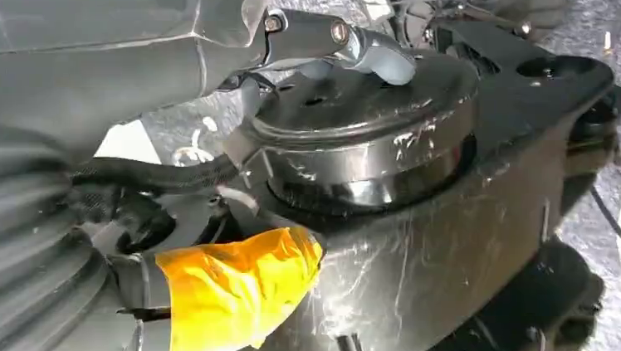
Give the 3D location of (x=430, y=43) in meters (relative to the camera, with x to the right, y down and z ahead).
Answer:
(0.175, -0.193, 0.512)

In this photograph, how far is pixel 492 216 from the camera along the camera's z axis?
0.16 metres

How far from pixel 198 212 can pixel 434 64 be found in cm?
12.2

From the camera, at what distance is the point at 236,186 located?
0.568 ft

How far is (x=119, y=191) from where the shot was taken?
0.477ft

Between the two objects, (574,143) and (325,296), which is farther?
(574,143)

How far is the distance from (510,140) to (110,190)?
0.17 metres

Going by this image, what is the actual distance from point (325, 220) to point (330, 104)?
0.156 ft

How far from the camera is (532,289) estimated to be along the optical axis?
0.917ft

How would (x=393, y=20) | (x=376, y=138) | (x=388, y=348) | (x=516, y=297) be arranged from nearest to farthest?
(x=376, y=138), (x=388, y=348), (x=516, y=297), (x=393, y=20)

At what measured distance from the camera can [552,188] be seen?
191 millimetres

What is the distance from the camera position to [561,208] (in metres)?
0.21

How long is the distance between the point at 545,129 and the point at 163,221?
0.598ft

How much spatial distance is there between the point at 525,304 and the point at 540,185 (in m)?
0.14

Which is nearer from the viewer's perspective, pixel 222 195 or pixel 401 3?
pixel 222 195

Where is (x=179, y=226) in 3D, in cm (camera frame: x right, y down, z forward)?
(-5.4, 2.1, 14.9)

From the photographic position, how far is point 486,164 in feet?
0.51

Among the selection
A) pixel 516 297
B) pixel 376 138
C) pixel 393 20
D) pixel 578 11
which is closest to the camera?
pixel 376 138

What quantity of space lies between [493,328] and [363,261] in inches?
7.08

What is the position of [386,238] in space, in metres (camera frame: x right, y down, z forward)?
(0.030, 0.025, 0.139)

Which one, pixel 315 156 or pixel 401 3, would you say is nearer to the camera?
pixel 315 156

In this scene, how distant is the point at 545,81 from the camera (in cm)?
21.1

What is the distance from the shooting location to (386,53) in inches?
5.36
